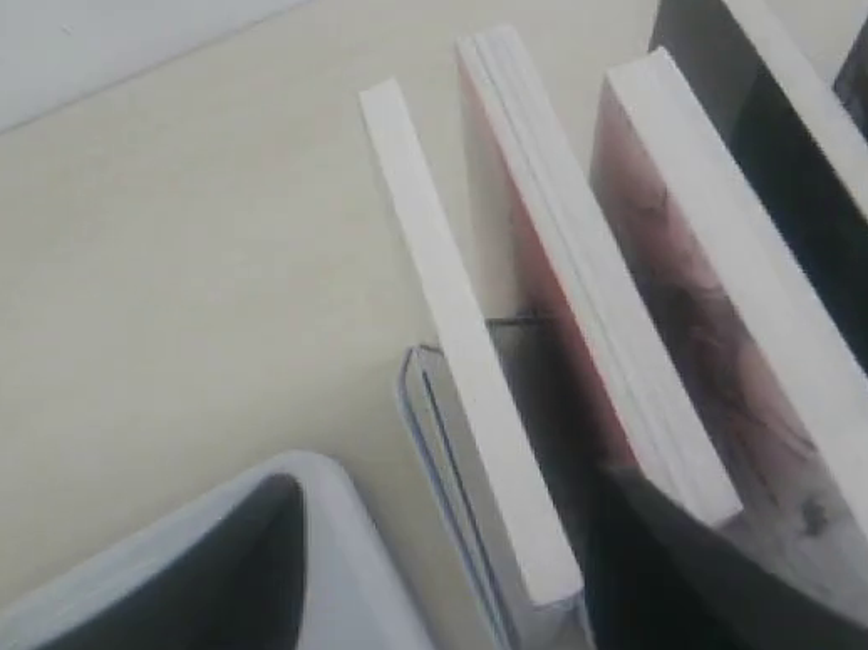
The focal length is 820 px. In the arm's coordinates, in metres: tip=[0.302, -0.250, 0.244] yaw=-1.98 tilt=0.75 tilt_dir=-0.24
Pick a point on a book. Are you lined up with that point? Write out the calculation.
Book: pixel (845, 518)
Spot straight below the gripper: (539, 642)
Offset right in the picture: about 0.070 m
Offset up in the picture: about 0.016 m
Picture right, in the arm's axes = (cos(yaw), sin(yaw)) = (cos(-1.98), sin(-1.98)) = (-0.398, -0.917)
Picture up, in the arm's axes = (-sin(yaw), cos(yaw)) = (0.917, -0.398)
Move = offset right * picture right + offset up * picture up = 0.070 * (-0.398, -0.917) + 0.016 * (0.917, -0.398) = (-0.013, -0.071) m
Goal = tip + move = (0.302, -0.250) + (-0.013, -0.071) = (0.289, -0.321) m
Distance to move = sqrt((-0.013)^2 + (-0.071)^2) = 0.072 m
Lined up (within 0.02 m)? 0.072 >= 0.02, so no
